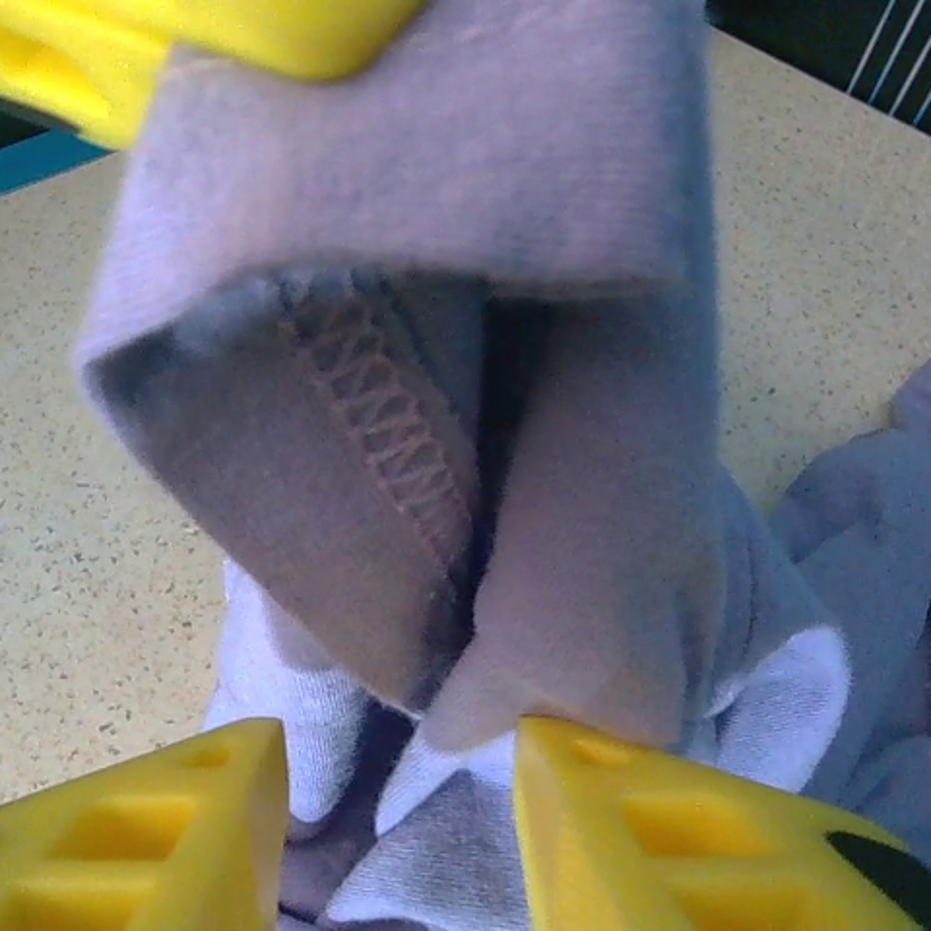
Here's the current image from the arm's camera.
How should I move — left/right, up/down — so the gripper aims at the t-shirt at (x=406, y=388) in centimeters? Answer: Right: 0.0 centimetres, up: 5.1 centimetres.
